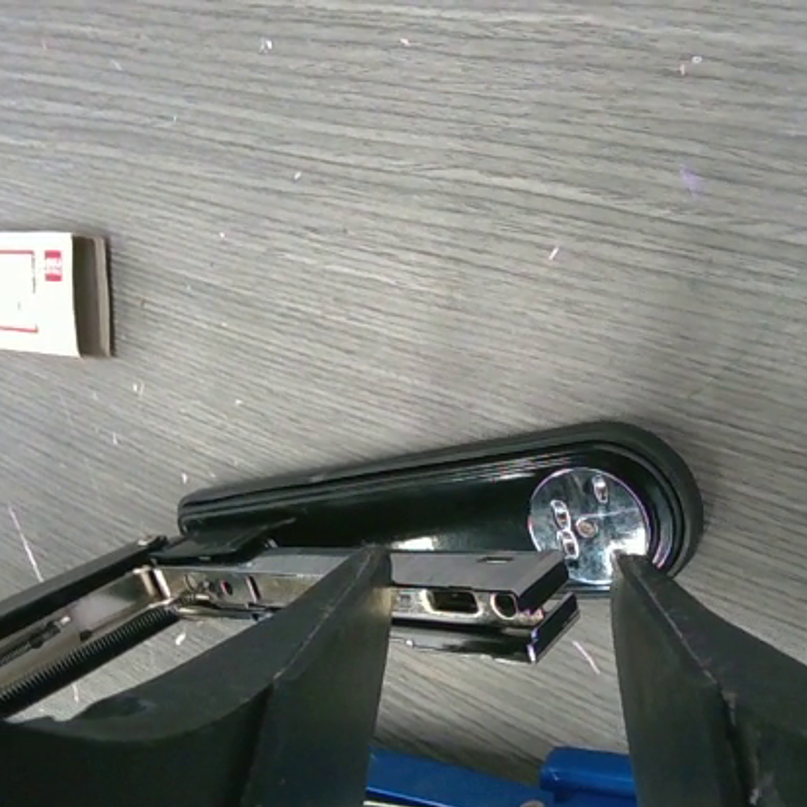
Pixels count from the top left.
> whats the distance gripper tips -> the red label near <10, 294>
[mm] Answer in a sentence.
The fingertips are 211 mm from the red label near <10, 294>.
> you're the gripper. is the magazine near <475, 587> less than 30 mm from your fingertips? (yes/no)
Yes.
